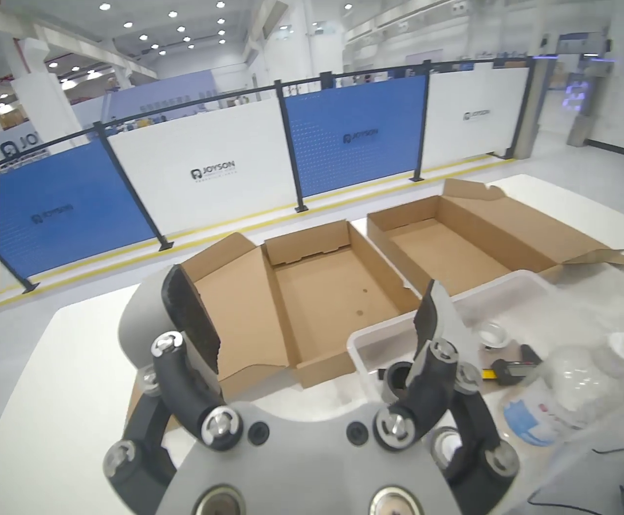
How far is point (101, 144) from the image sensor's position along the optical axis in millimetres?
1824

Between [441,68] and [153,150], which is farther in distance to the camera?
[441,68]

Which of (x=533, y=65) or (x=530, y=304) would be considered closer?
(x=530, y=304)

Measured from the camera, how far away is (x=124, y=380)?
0.38 m

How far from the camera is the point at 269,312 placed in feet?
1.26

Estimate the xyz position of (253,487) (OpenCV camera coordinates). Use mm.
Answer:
(-13, 51, 47)

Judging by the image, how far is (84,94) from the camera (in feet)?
7.86

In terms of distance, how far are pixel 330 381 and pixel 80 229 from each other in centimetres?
287.3

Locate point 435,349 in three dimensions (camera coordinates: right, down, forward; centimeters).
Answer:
(4.4, 3.3, 8.3)

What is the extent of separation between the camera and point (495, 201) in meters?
0.67

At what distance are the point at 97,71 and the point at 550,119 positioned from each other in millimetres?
6247

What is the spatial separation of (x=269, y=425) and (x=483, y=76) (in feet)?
11.48

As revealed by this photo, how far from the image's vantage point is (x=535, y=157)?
289.6cm

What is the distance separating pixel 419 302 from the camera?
1.183 feet

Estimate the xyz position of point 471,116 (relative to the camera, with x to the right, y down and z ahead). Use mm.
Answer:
(1782, -1575, 2593)

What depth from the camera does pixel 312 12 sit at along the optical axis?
102.90 inches

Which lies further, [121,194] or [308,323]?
[121,194]

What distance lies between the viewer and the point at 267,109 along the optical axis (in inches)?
81.63

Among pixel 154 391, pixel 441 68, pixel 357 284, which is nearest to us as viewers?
pixel 154 391

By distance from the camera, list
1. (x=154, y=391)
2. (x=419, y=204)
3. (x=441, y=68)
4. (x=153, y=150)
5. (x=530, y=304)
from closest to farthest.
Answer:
(x=154, y=391) → (x=530, y=304) → (x=419, y=204) → (x=153, y=150) → (x=441, y=68)

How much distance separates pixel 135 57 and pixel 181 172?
204.0cm

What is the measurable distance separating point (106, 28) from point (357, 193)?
3.53 m

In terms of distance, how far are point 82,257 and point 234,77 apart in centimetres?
254.6
